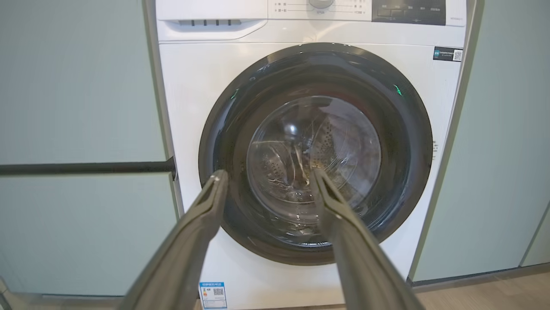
Operator: Quick check: how far is the dark round door seen at (x=316, y=152) from the spot at pixel (x=181, y=72)?
(A) 320 millimeters (B) 549 millimeters
Robot: (A) 320 millimeters
Operator: What distance separates the dark round door seen at (x=316, y=152) from the camera?
(A) 891 millimeters (B) 479 millimeters
Robot: (B) 479 millimeters
Operator: distance from camera to the spot at pixel (x=431, y=177)?
(A) 2204 millimeters (B) 1046 millimeters (C) 497 millimeters
Robot: (C) 497 millimeters
Operator: What distance separates the spot at pixel (x=444, y=65) from the camera?
(A) 241 millimeters (B) 137 millimeters (C) 421 millimeters (D) 79 millimeters
Robot: (C) 421 millimeters
Operator: Which of these two is further from the camera: the spot at pixel (x=119, y=85), the spot at pixel (x=97, y=208)?
(A) the spot at pixel (x=97, y=208) (B) the spot at pixel (x=119, y=85)
Robot: (A) the spot at pixel (x=97, y=208)
